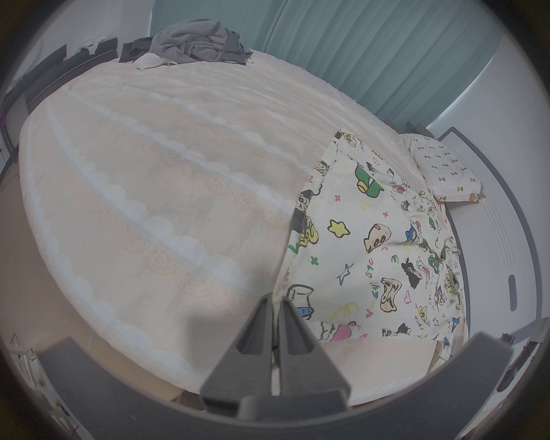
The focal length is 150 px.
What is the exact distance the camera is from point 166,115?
145mm

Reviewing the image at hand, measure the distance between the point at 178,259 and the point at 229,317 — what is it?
5.3cm

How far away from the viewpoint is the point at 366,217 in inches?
5.66

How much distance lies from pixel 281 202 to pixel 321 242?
53 millimetres

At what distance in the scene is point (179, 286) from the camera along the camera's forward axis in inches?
3.31

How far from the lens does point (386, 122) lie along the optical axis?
1075 mm

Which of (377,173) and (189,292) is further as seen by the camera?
(377,173)

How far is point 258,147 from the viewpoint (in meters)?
0.172

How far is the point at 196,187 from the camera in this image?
0.120 meters

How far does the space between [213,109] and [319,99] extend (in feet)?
1.294

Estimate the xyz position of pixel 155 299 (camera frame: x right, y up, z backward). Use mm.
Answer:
(-78, -53, -74)

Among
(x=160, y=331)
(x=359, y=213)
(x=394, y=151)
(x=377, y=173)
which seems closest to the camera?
(x=160, y=331)

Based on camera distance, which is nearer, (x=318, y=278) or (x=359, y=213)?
(x=318, y=278)

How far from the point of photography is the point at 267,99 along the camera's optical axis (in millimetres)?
250

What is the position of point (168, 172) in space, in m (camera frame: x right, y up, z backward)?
(-0.097, 0.044, -0.115)

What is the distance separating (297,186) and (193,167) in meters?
0.110

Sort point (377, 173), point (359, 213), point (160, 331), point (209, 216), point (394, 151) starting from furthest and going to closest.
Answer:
point (394, 151), point (377, 173), point (359, 213), point (209, 216), point (160, 331)

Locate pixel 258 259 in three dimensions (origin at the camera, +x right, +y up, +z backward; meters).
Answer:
(-0.012, -0.031, -0.112)

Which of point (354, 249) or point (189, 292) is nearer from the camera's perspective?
point (189, 292)

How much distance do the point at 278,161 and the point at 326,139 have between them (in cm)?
13.4

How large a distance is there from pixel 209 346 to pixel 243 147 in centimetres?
19.1

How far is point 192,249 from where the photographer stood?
0.322ft

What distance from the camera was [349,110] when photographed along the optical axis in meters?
0.461
